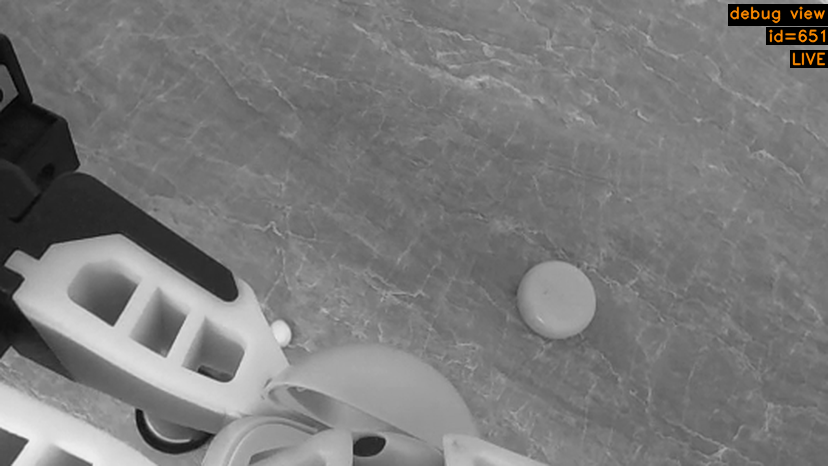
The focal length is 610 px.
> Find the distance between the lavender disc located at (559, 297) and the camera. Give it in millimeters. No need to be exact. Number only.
375
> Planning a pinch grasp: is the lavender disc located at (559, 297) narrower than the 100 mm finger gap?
yes
